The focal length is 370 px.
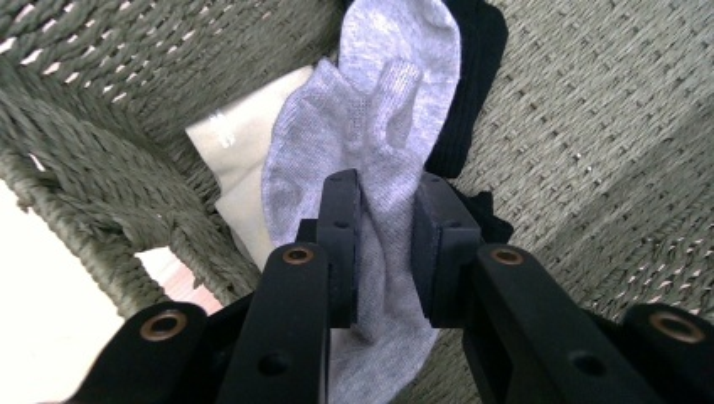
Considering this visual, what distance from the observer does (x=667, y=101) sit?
0.212 m

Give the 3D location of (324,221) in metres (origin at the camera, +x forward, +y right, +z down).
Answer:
(0.086, -0.008, 0.004)

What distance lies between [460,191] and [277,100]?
115mm

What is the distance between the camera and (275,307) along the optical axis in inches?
2.44

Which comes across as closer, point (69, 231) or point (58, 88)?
point (69, 231)

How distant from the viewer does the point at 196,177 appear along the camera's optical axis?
209 mm

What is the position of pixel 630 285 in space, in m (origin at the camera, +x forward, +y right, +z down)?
(0.197, 0.149, 0.045)

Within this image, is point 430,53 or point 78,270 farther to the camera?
point 78,270

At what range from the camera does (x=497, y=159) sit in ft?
0.695

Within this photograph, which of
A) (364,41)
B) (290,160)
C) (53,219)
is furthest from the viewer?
(364,41)

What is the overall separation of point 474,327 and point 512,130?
16.3cm

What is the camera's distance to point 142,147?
185mm

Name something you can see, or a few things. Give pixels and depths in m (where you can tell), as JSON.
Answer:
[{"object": "beige sock", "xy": [245, 152], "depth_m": 0.191}, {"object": "black sock", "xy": [475, 76], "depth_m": 0.186}, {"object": "grey sock", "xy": [371, 110]}]

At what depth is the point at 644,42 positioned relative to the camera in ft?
0.700

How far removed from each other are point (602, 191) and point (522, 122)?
61 millimetres

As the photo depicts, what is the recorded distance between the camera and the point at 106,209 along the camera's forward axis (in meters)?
0.119

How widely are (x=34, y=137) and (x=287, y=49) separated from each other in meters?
0.133

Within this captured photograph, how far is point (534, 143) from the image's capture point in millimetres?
212
